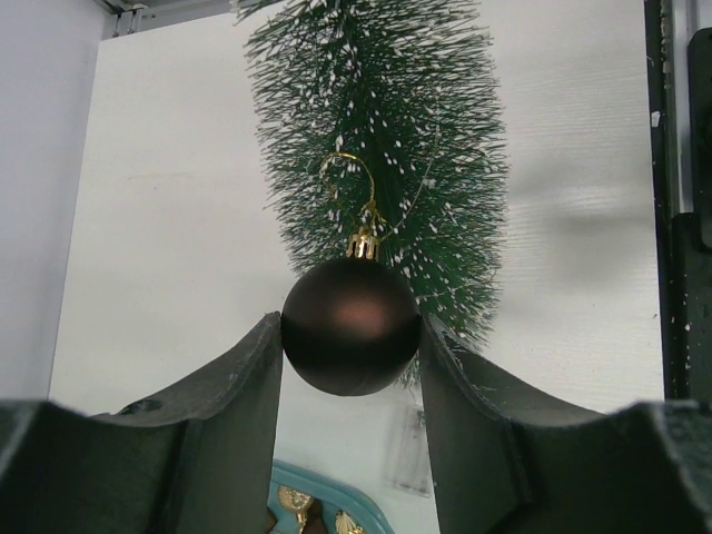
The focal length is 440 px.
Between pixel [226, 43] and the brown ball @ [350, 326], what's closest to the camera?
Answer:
the brown ball @ [350, 326]
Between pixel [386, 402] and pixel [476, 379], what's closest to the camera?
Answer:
pixel [476, 379]
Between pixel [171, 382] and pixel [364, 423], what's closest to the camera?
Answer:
pixel [364, 423]
